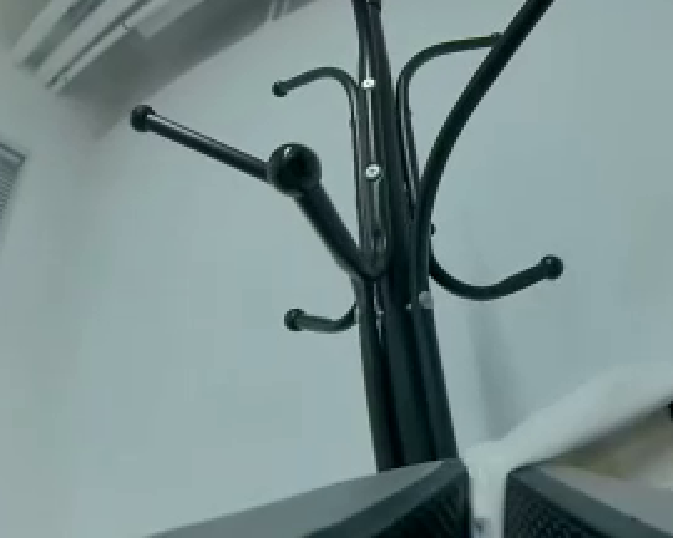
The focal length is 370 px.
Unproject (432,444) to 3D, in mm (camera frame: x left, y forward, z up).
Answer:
(-50, 200, -102)

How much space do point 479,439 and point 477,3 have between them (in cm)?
108.4

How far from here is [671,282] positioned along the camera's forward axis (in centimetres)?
44.8

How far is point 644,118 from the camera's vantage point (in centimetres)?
54.5

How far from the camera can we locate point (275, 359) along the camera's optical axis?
0.831 metres

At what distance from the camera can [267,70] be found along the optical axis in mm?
1239

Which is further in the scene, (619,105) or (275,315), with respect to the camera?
(275,315)

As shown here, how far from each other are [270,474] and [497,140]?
83.9 centimetres

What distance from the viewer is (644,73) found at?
0.567 metres

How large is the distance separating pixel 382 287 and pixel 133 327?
114.4 cm

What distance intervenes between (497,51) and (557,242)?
1.581 feet

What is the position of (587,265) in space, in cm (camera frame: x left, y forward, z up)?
(-41.6, 53.8, 0.9)

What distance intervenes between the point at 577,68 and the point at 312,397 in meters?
0.903

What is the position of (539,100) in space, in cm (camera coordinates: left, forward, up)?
(-40.6, 68.1, 37.0)

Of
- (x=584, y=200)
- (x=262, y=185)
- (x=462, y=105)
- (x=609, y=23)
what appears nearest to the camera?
(x=462, y=105)

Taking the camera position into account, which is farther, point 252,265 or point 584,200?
point 252,265

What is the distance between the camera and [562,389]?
505mm

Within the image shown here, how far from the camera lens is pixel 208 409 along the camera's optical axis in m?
0.901

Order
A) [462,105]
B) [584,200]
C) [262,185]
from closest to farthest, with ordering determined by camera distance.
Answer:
[462,105]
[584,200]
[262,185]

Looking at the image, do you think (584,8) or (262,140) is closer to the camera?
(584,8)

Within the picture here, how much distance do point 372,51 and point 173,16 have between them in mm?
1620

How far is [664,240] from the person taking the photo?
1.548ft

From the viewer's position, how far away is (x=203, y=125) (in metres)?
1.326
